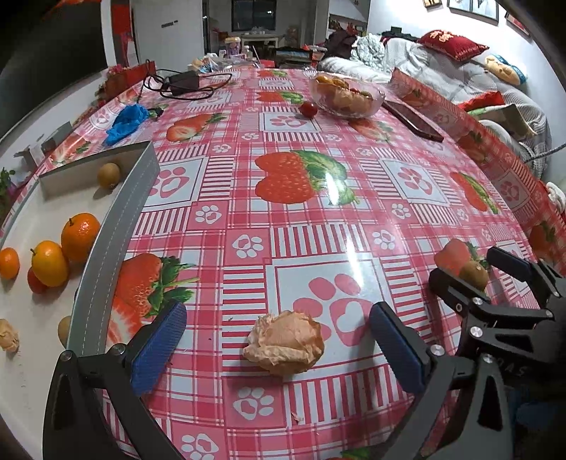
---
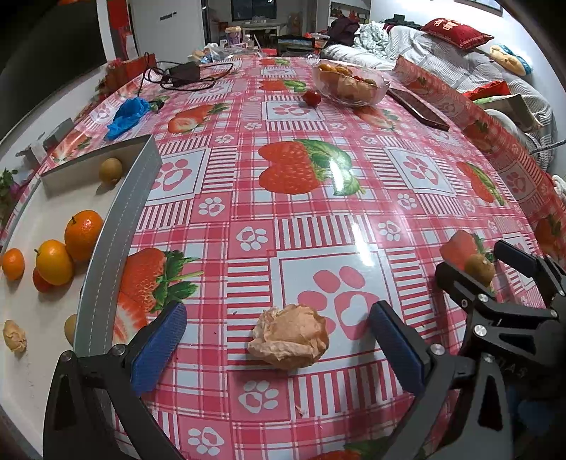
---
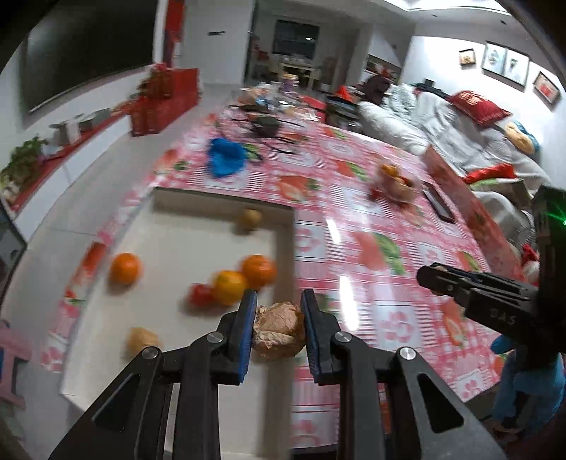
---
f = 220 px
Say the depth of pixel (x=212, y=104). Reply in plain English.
In camera coordinates, pixel (x=212, y=104) has a depth of 245.2 cm.

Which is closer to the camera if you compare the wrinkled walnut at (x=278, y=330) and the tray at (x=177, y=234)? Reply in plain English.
For the wrinkled walnut at (x=278, y=330) versus the tray at (x=177, y=234), closer to the camera is the wrinkled walnut.

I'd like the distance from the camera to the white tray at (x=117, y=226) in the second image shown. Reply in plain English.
The distance from the camera to the white tray at (x=117, y=226) in the second image shown is 11.2 cm.

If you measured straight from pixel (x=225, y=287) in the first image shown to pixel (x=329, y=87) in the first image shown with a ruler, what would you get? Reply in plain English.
The straight-line distance between pixel (x=225, y=287) in the first image shown and pixel (x=329, y=87) in the first image shown is 28.6 cm.

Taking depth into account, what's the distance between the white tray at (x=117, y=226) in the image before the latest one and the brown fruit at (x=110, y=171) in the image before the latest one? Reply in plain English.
The Euclidean distance from the white tray at (x=117, y=226) in the image before the latest one to the brown fruit at (x=110, y=171) in the image before the latest one measures 8.9 cm.

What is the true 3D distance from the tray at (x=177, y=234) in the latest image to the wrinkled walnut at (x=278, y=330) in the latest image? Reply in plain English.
Straight-line distance, the tray at (x=177, y=234) in the latest image to the wrinkled walnut at (x=278, y=330) in the latest image: 21.3 cm.

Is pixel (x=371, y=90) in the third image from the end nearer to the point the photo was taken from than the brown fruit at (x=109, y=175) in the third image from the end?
nope

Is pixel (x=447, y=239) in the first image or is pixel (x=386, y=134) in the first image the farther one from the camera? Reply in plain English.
Between pixel (x=447, y=239) in the first image and pixel (x=386, y=134) in the first image, the more distant from the lens is pixel (x=386, y=134) in the first image.

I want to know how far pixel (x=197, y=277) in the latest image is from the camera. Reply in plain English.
The distance from the camera to pixel (x=197, y=277) in the latest image comes out to 22.3 cm.

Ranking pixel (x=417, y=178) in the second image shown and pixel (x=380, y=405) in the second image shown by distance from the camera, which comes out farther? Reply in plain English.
Of pixel (x=417, y=178) in the second image shown and pixel (x=380, y=405) in the second image shown, the one farther from the camera is pixel (x=417, y=178) in the second image shown.

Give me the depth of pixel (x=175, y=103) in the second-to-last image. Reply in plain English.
Pixel (x=175, y=103) in the second-to-last image is at a depth of 27.5 cm.

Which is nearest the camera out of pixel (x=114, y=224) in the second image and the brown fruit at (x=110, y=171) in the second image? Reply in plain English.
Measured from the camera, the closer of pixel (x=114, y=224) in the second image and the brown fruit at (x=110, y=171) in the second image is pixel (x=114, y=224) in the second image.

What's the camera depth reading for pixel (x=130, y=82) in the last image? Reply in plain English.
The z-distance from the camera to pixel (x=130, y=82) in the last image is 151.6 cm.

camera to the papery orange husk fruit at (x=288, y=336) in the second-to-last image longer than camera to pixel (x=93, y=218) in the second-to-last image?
nope

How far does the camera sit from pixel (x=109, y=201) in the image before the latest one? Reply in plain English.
The distance from the camera to pixel (x=109, y=201) in the image before the latest one comes out to 15.4 cm.

